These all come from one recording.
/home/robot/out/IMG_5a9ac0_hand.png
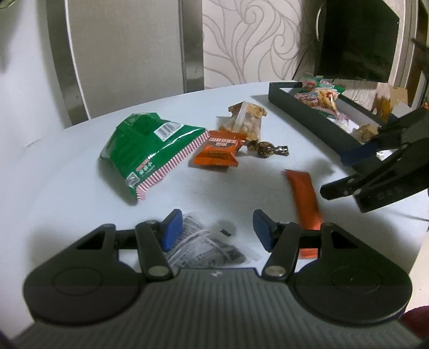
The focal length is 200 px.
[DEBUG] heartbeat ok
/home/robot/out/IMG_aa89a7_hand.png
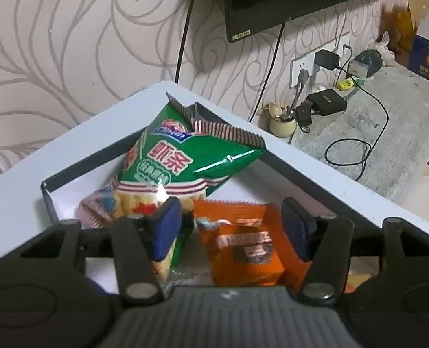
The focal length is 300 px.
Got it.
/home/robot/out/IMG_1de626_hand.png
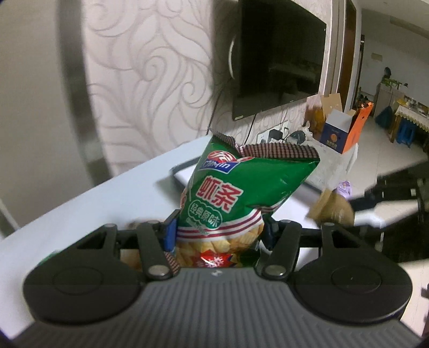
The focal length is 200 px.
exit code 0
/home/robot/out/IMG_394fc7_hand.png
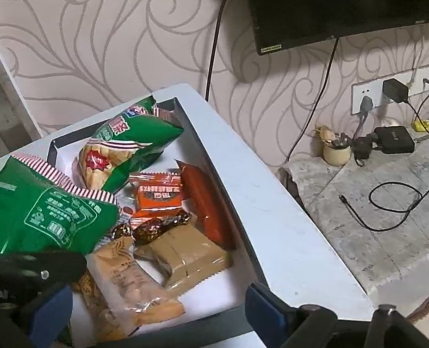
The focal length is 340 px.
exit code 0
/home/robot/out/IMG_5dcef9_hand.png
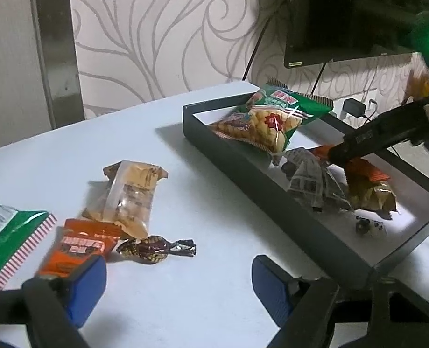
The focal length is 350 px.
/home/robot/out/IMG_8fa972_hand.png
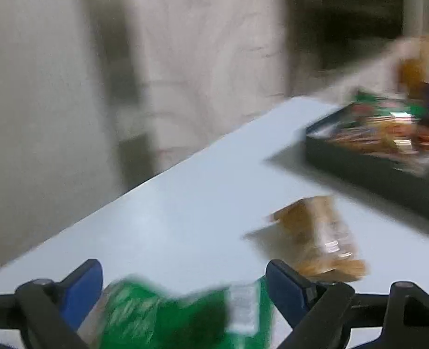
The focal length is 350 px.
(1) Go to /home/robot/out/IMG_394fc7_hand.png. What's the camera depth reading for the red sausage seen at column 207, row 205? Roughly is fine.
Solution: Around 294 millimetres.
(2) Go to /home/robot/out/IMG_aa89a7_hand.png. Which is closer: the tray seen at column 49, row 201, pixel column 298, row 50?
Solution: The tray seen at column 49, row 201.
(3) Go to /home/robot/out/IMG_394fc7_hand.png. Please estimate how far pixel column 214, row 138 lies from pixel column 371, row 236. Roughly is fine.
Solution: Around 477 millimetres.
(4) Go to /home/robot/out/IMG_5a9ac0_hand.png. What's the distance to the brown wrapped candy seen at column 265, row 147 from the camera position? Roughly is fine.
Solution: Around 256 millimetres.
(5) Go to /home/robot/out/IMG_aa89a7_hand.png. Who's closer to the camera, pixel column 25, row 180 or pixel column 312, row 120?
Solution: Pixel column 25, row 180.
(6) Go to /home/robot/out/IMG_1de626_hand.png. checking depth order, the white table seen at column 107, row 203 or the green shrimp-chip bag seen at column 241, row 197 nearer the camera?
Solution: The green shrimp-chip bag.
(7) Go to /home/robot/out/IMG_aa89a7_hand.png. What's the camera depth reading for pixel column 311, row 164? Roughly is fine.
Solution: Around 275 millimetres.
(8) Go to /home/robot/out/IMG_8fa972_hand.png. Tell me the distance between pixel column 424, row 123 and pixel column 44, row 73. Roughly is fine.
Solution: Around 485 millimetres.
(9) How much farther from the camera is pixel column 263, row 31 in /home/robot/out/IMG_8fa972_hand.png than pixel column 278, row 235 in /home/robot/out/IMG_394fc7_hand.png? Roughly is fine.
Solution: 381 millimetres.
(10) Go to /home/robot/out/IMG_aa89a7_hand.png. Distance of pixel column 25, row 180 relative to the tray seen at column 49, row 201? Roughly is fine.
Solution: Around 103 millimetres.
